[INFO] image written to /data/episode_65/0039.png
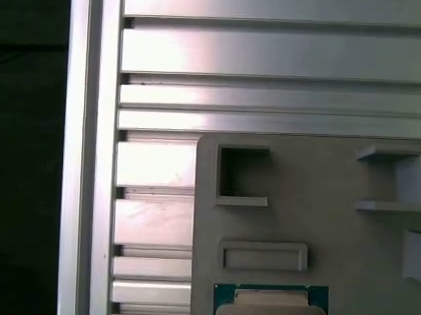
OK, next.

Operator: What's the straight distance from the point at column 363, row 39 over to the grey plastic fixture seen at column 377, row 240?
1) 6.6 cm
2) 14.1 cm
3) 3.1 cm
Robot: 2
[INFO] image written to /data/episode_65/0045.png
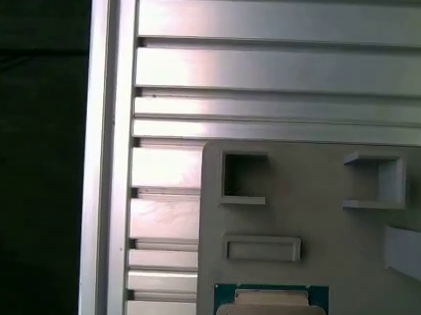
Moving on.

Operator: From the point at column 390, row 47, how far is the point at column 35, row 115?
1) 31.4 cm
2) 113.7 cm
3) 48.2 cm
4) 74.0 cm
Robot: 2
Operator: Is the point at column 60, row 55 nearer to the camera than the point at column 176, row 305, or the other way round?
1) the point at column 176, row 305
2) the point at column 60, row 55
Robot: 1
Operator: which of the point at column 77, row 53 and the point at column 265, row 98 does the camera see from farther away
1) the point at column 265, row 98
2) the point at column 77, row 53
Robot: 2
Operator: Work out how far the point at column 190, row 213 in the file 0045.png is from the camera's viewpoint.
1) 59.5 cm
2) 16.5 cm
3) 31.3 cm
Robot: 3
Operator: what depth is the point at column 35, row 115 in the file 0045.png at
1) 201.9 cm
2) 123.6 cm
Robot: 2
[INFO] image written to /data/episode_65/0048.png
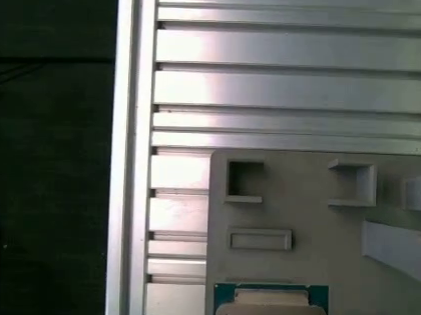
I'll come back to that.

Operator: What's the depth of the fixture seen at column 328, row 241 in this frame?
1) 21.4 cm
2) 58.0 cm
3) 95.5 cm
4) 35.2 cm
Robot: 4
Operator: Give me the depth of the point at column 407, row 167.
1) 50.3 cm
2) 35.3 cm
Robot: 2
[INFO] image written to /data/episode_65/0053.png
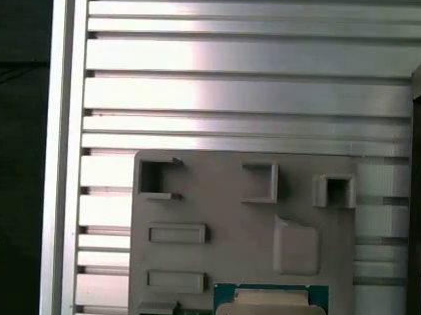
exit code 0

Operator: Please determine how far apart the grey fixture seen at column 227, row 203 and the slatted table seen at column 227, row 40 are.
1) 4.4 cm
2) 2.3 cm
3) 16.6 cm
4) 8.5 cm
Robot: 3
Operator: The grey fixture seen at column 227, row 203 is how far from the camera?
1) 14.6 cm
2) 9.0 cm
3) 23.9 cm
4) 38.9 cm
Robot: 4
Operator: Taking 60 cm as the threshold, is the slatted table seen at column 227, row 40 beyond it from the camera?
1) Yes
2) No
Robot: 2
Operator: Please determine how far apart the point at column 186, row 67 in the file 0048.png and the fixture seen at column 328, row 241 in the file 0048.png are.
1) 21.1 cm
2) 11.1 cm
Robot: 1
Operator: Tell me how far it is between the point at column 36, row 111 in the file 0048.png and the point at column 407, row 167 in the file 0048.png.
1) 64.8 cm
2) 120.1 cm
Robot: 2
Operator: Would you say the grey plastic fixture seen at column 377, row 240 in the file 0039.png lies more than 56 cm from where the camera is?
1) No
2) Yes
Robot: 1
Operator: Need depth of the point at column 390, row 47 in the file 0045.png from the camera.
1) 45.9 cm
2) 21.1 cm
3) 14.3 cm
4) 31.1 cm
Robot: 4
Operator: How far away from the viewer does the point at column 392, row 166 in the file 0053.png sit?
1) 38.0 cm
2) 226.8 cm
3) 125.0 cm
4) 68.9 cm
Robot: 1
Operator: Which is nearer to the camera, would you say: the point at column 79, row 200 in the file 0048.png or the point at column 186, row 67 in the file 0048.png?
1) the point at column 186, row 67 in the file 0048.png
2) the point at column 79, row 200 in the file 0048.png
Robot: 1
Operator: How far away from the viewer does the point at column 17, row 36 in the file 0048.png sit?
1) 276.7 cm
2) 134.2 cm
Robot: 2
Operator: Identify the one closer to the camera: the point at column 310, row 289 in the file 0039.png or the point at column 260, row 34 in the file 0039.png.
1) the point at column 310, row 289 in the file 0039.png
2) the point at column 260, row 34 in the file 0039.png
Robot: 1
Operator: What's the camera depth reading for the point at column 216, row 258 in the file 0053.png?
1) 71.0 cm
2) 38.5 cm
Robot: 2
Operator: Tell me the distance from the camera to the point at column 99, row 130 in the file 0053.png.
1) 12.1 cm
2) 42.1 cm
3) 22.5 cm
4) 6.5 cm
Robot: 2
